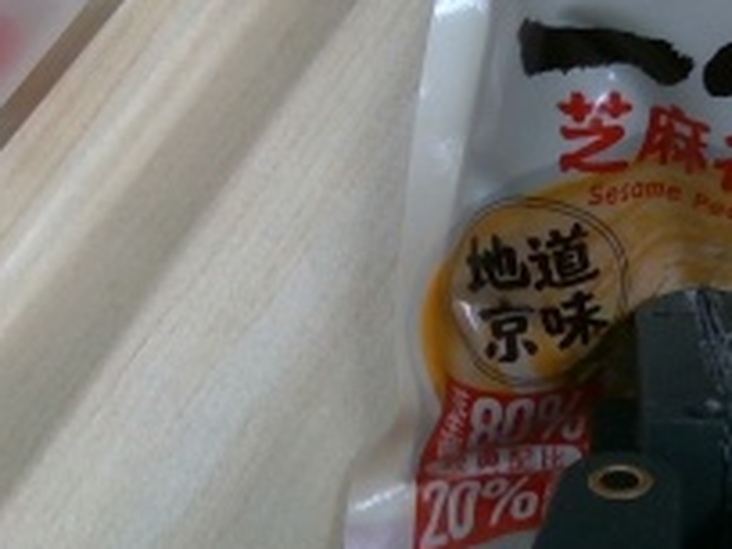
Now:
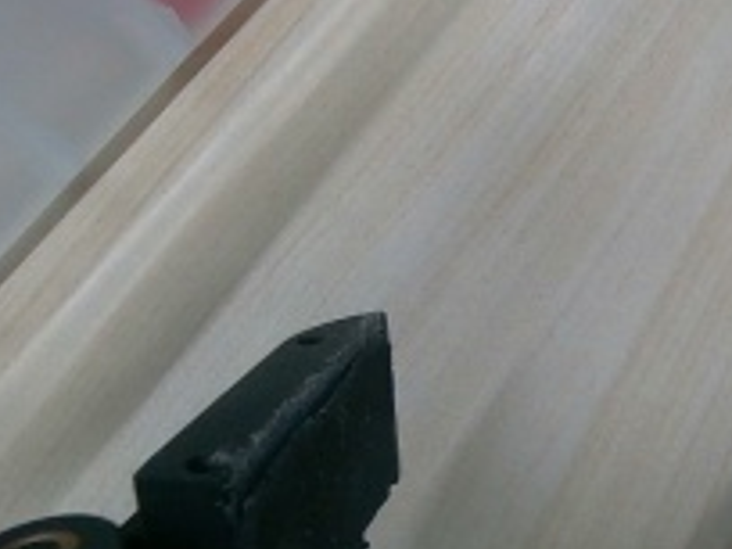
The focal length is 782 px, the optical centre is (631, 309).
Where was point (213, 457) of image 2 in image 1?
on the gripper
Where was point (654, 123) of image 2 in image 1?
hidden
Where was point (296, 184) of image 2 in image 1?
[141, 270]
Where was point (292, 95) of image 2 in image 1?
[131, 157]
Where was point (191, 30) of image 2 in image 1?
out of view
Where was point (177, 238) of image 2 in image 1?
out of view
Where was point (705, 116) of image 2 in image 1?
hidden
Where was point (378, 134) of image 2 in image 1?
[239, 200]
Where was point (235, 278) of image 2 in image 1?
[73, 393]
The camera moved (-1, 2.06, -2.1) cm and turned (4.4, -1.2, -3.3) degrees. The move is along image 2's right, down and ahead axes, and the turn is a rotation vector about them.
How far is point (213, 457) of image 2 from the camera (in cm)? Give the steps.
Same point in image 1: it moves with the camera, so can't triangulate
Depth ≈ 6.3 cm
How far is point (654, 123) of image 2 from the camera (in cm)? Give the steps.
Same point in image 1: hidden, so can't triangulate
Depth ≈ 14.5 cm
